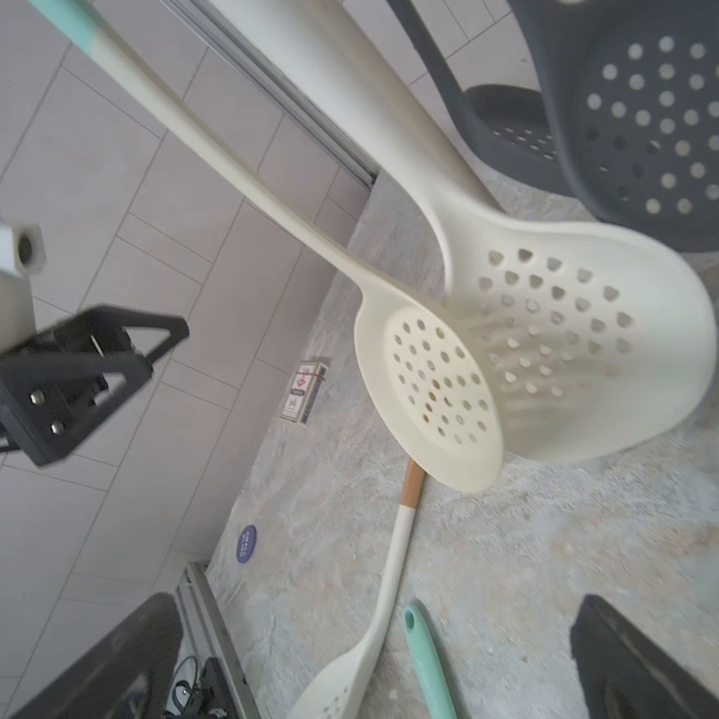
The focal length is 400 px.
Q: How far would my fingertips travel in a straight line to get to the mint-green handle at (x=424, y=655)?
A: about 25.1 centimeters
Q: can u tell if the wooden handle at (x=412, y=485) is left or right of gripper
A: right
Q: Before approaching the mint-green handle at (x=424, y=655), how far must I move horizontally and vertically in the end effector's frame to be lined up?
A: 3.7 centimeters right, 21.7 centimeters down
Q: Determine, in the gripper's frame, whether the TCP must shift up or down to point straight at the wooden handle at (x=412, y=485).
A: down
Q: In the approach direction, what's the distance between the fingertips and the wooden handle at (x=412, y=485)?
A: about 22.8 centimeters
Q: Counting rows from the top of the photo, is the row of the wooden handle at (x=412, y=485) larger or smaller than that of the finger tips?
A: smaller
